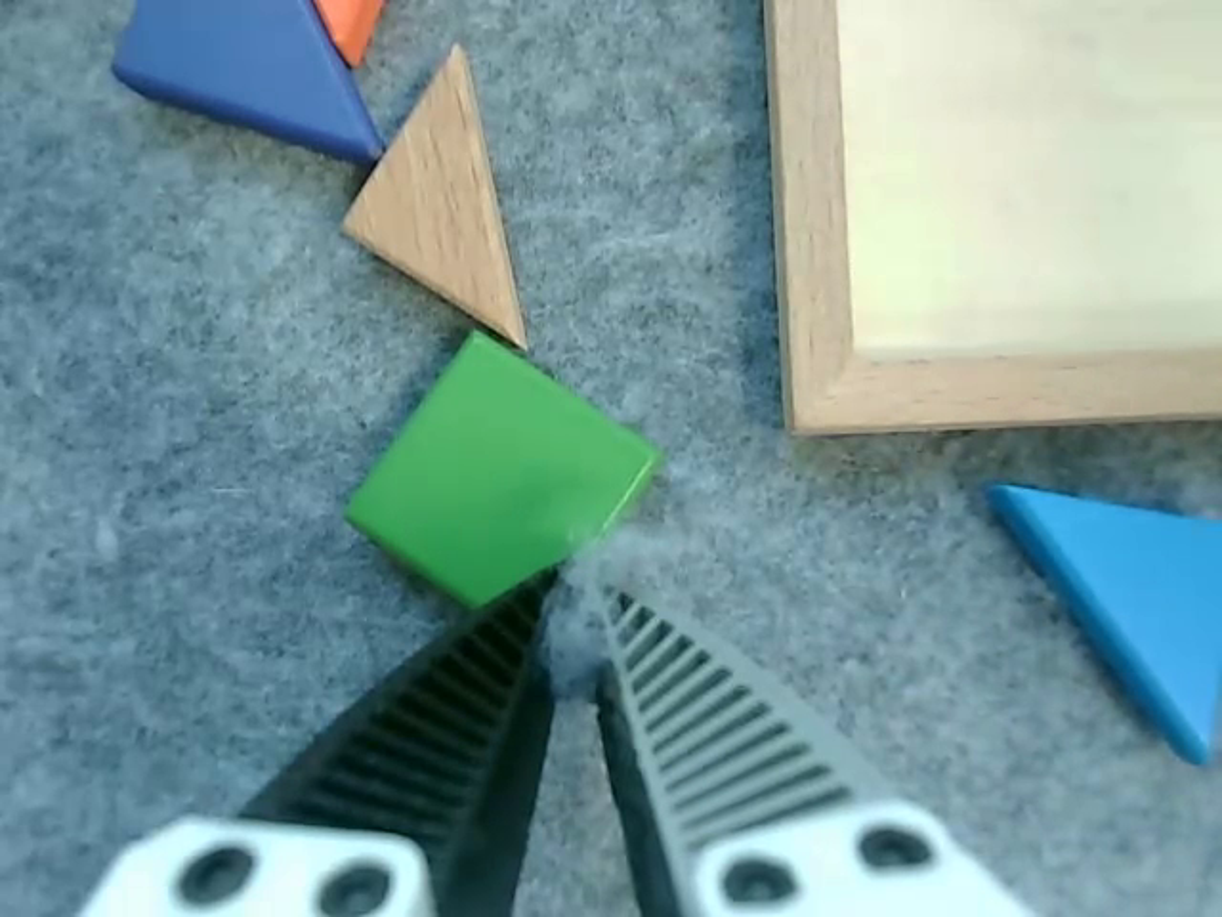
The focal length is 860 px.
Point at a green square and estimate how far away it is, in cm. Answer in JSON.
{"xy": [503, 470], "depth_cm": 12.9}
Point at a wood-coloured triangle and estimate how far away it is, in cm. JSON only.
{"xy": [442, 211], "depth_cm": 13.4}
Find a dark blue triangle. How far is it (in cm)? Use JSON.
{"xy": [251, 65], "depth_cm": 13.7}
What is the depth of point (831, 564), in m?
0.134
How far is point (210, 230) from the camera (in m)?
0.146
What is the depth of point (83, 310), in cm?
14.6
